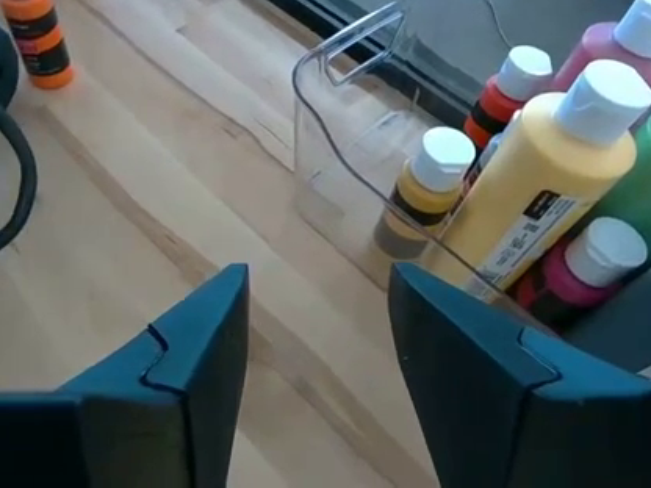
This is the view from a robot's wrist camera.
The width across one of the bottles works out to 5.0 cm.
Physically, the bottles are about 11.5 cm in length.
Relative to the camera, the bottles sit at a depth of 20.7 cm.
